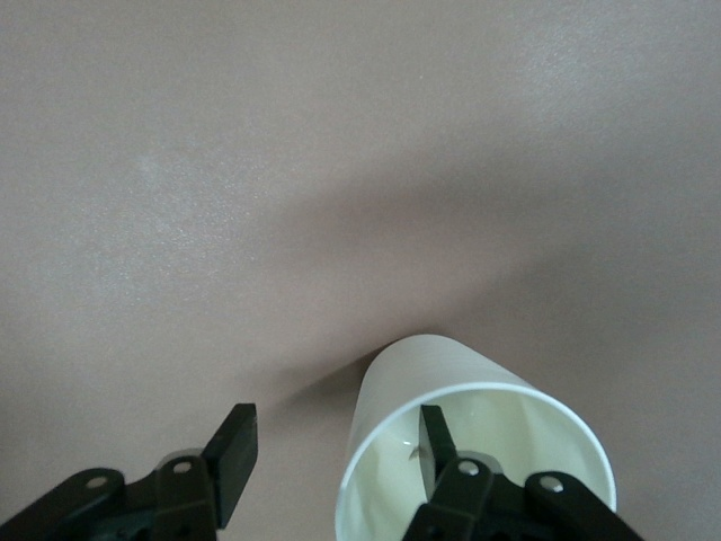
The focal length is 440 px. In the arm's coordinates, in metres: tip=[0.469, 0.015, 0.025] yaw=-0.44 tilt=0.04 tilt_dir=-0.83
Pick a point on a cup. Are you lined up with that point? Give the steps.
Cup: at (499, 417)
Spot straight below the gripper: (336, 440)
Error right in the image ~ 0.068 m
Error up in the image ~ -0.001 m
Image right, in the arm's axes = (cos(yaw), sin(yaw)) = (cos(-0.44), sin(-0.44)) = (0.905, -0.426)
Image up, in the arm's axes = (-sin(yaw), cos(yaw)) = (0.426, 0.905)
Move = error right * image right + error up * image up = 0.068 * (0.905, -0.426) + (-0.001) * (0.426, 0.905) = (0.061, -0.030) m
Goal = tip + move = (0.469, 0.015) + (0.061, -0.030) = (0.530, -0.015) m
Distance to move = sqrt(0.061**2 + (-0.030)**2) = 0.068 m
Lined up (within 0.02 m)? 0.068 >= 0.02, so no
